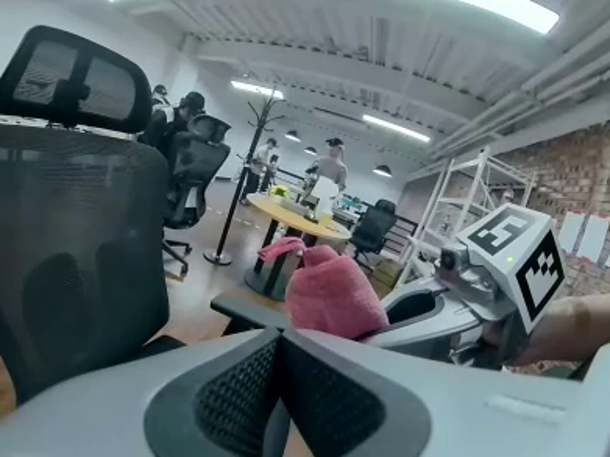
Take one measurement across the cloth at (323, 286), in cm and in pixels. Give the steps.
Real size ≈ 7.2 cm
Edge pixels: (284, 307), (361, 268)
Apparent size = √((361 − 284)² + (307 − 268)²) = 86 px
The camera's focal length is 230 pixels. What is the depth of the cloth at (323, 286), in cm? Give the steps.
Depth = focal length × real size / apparent size = 230 × 7.2 / 86 = 19.3 cm
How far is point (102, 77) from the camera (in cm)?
33.6
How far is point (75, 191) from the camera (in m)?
0.320
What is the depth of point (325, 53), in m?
3.023
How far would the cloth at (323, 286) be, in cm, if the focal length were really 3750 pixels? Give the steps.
Depth = focal length × real size / apparent size = 3750 × 7.2 / 86 = 314.0 cm
